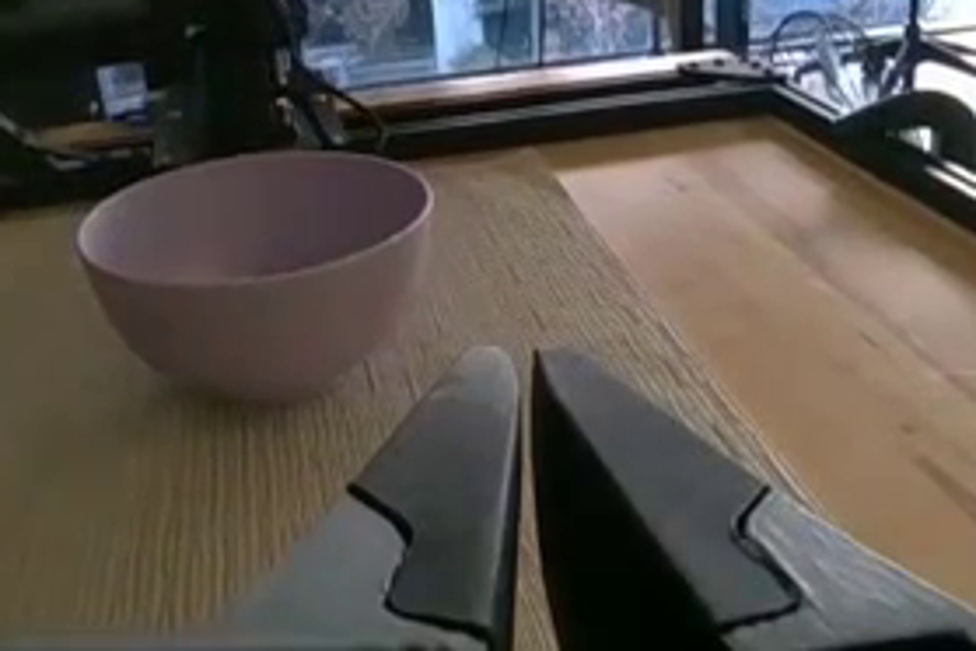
- the pale lilac bowl physical width: 0.13 meters
- distance camera to the pale lilac bowl: 0.43 meters
